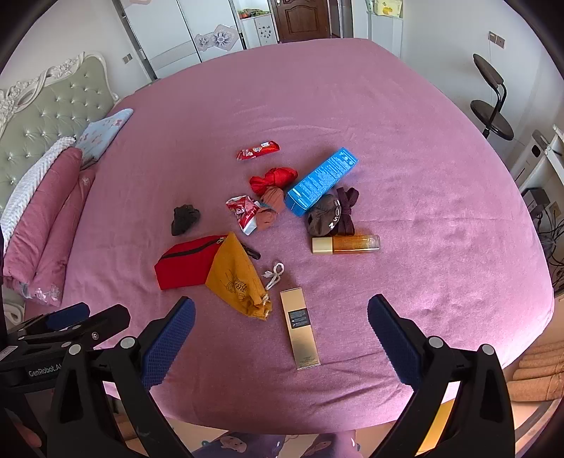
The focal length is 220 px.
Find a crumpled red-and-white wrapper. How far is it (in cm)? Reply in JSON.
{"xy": [244, 212], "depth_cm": 43.8}
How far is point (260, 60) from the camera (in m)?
0.881
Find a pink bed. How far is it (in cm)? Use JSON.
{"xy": [441, 176], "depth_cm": 40.1}
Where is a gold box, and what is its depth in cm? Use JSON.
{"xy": [300, 328], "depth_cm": 30.0}
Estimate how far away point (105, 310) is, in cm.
10.6
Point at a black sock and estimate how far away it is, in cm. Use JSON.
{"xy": [185, 218], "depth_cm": 44.0}
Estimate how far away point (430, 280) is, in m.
0.317
